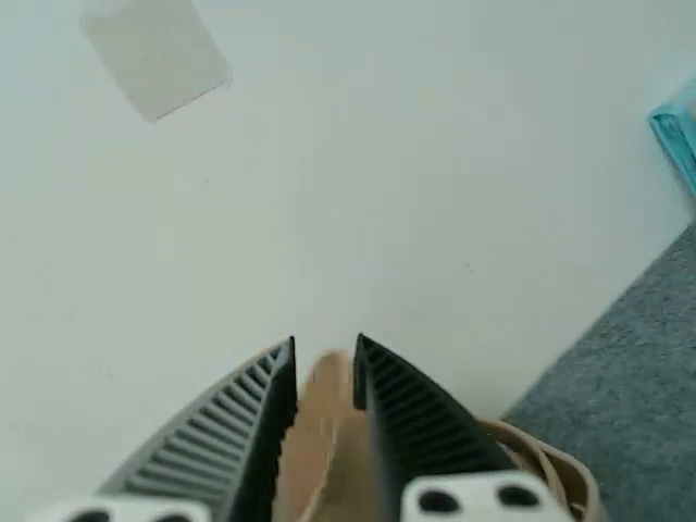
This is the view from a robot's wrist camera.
depth from camera for the point at [535, 390]
Measure in cm. Use a full sentence.
=> In camera coordinates, the point at [535, 390] has a depth of 38.8 cm.
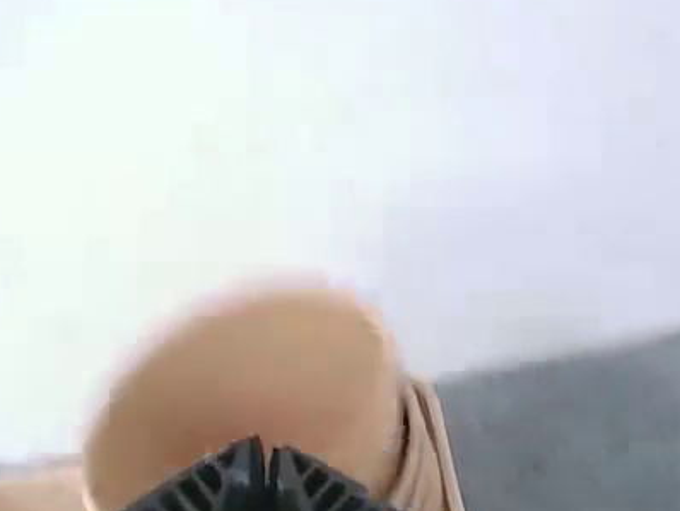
depth from camera for the point at [195, 156]
Measure in cm. Use a full sentence.
=> In camera coordinates, the point at [195, 156] has a depth of 34.0 cm.
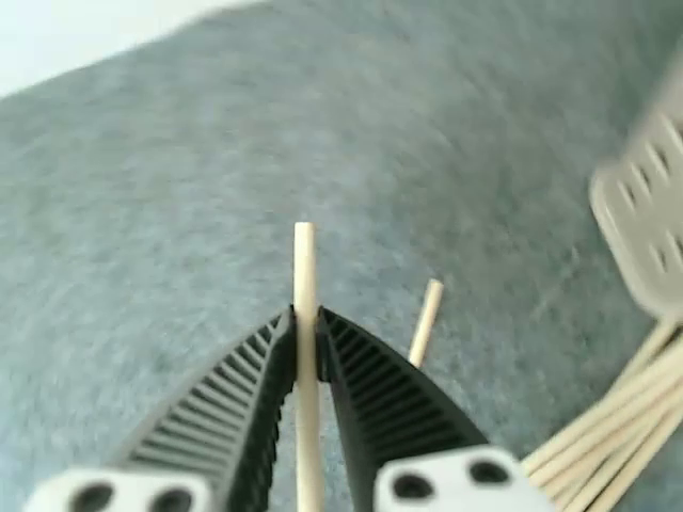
depth from camera for the point at [454, 125]
Measure in cm. Use a full sentence.
=> In camera coordinates, the point at [454, 125] has a depth of 23.9 cm.
